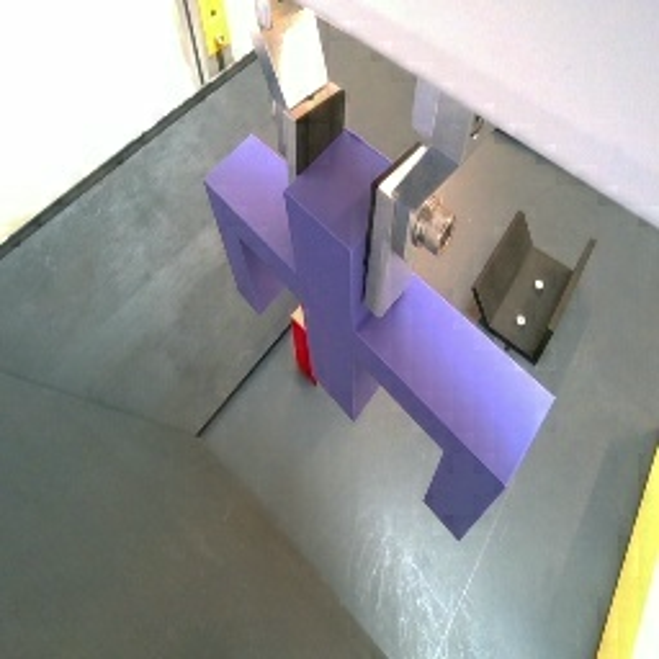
**At what distance from the camera does the spot at pixel (x=19, y=485) appear? In mm, please. Answer in a sentence.**
The camera is 259 mm from the spot at pixel (x=19, y=485).

**At what distance from the camera does the spot at pixel (x=196, y=601) appear? In mm, please. Answer in a sentence.**
The camera is 265 mm from the spot at pixel (x=196, y=601).

**At what distance from the camera does the spot at pixel (x=490, y=526) appear? In mm, please. Answer in a sentence.**
The camera is 364 mm from the spot at pixel (x=490, y=526).

**At what distance from the camera does the spot at pixel (x=271, y=181) appear? In mm, please. Answer in a sentence.**
The camera is 207 mm from the spot at pixel (x=271, y=181).

**At what distance from the camera does the spot at pixel (x=135, y=462) appear? In mm, please. Answer in a sentence.**
The camera is 330 mm from the spot at pixel (x=135, y=462).

**At what distance from the camera does the spot at pixel (x=529, y=284) appear? In mm, please. Answer in a sentence.**
The camera is 477 mm from the spot at pixel (x=529, y=284).

